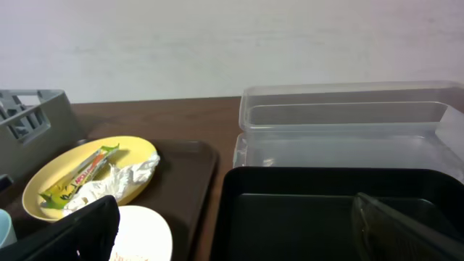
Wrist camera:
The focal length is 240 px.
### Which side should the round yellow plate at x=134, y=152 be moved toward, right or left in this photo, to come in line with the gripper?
right

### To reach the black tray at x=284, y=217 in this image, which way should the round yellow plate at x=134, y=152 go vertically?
down

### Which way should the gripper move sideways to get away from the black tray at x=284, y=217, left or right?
left

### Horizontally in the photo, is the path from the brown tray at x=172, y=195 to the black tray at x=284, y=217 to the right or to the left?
right

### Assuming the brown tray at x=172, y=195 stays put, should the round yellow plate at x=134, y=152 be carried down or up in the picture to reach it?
down

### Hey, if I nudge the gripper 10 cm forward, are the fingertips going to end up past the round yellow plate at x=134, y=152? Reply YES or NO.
NO

